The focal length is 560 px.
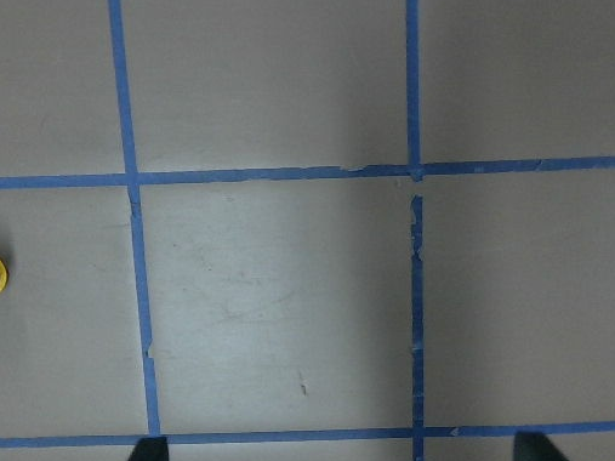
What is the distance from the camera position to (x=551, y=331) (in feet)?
1.639

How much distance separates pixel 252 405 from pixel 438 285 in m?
0.199

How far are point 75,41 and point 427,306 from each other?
370 millimetres

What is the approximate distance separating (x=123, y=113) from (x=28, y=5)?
0.370ft

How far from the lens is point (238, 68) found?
0.464m

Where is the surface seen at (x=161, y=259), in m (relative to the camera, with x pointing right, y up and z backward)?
(-0.127, -0.025, -0.486)

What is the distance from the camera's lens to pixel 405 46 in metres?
0.463

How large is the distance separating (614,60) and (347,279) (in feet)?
0.926

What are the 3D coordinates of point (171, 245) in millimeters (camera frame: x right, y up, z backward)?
(-118, -13, -485)

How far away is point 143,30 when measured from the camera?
0.458 meters

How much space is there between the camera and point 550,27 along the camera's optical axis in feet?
1.516

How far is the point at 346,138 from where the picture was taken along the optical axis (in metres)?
0.473

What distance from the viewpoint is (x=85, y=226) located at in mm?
482

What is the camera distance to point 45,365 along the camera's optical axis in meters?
0.500

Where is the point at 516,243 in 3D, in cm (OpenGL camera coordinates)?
(17.9, -1.1, -48.8)

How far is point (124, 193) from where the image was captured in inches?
18.81

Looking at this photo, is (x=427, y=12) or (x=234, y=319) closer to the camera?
(x=427, y=12)

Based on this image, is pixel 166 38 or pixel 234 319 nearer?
pixel 166 38

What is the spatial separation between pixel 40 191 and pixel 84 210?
40 mm

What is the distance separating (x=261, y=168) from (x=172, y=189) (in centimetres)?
7.8

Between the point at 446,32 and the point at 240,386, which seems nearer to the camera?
the point at 446,32
